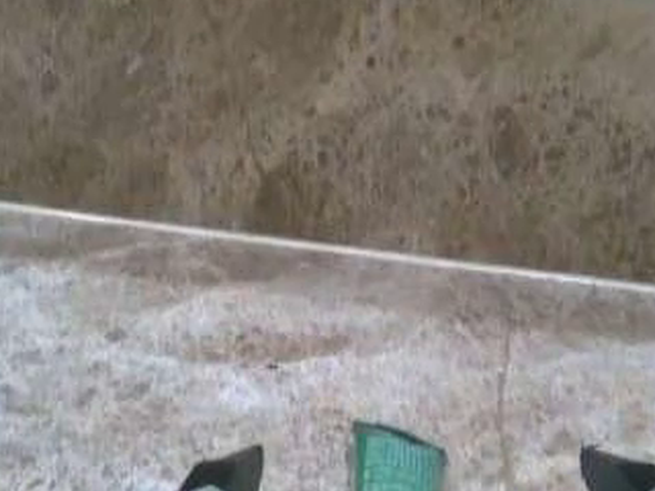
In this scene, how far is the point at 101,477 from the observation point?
25.0cm

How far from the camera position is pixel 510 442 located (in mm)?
264

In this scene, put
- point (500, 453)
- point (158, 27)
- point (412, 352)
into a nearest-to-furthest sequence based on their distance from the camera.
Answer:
point (500, 453)
point (412, 352)
point (158, 27)

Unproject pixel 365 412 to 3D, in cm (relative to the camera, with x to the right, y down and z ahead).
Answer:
(1.7, 5.3, 27.9)

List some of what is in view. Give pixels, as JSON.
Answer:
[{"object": "dark green block", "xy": [394, 481]}]

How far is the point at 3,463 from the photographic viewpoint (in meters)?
0.255

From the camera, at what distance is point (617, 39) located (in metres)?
0.326

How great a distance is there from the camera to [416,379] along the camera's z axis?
296 mm

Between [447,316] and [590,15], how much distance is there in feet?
0.444

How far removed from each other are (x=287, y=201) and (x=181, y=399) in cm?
12.9

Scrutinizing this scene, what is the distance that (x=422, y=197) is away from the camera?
369 mm

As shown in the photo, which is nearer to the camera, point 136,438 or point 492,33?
point 136,438

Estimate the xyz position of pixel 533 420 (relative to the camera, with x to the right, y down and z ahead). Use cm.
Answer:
(8.7, 5.6, 27.4)

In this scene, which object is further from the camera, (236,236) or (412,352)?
(236,236)

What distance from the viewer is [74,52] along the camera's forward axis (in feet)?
1.277

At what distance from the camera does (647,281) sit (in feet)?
1.163

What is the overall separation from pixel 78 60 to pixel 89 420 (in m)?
0.181

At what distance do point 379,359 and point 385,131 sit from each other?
0.103 m
